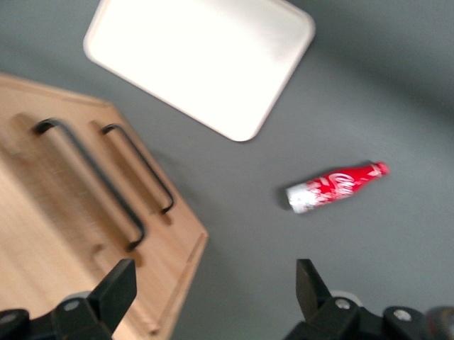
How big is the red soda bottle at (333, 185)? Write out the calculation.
Real size ≈ 19.7 cm
Endpoints: (289, 201), (387, 167)
Apparent size = √((387 - 289)² + (201 - 167)²) = 104 px
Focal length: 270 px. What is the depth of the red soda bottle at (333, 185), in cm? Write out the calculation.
Distance from the camera = focal length · real size / apparent size = 270 · 19.7 / 104 = 51.1 cm
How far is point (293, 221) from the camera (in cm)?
57.4
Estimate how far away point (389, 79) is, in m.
0.522
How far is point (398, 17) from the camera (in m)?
0.506
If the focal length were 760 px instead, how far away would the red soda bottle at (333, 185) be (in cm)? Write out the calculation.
Distance from the camera = focal length · real size / apparent size = 760 · 19.7 / 104 = 144.0 cm
